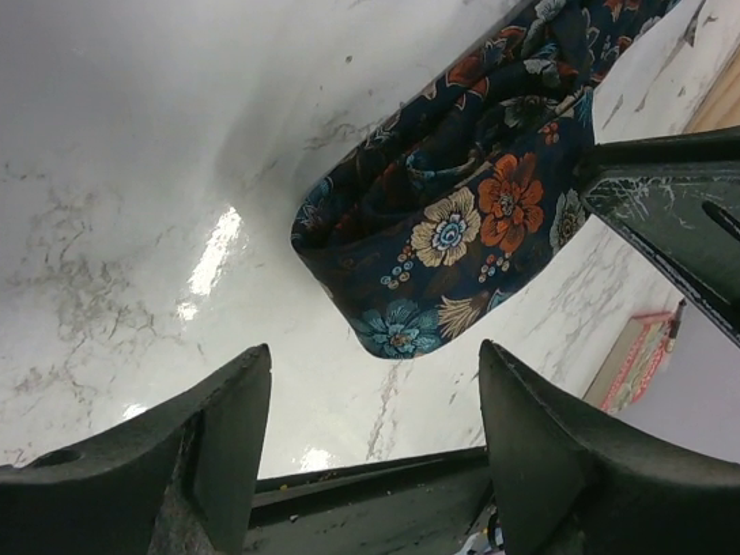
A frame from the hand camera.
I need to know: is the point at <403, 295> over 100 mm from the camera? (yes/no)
Yes.
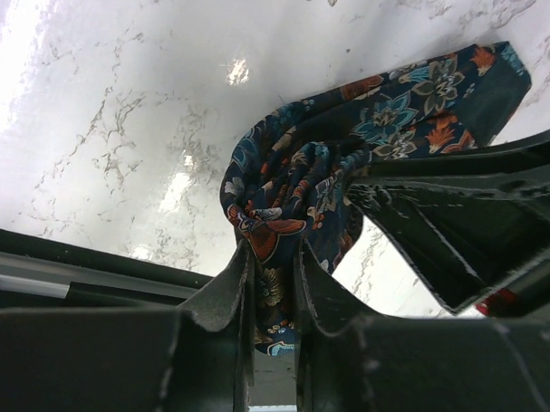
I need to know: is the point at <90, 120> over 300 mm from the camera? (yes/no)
No.
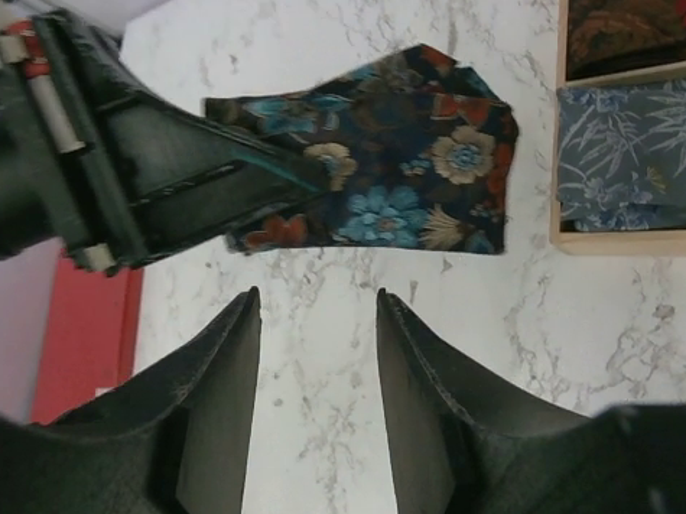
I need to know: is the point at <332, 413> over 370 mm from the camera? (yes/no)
Yes.
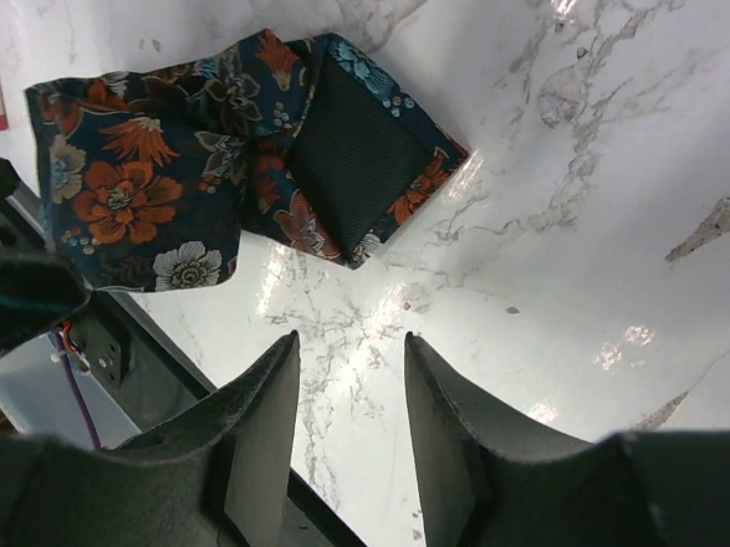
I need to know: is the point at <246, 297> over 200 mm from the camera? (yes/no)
Yes.
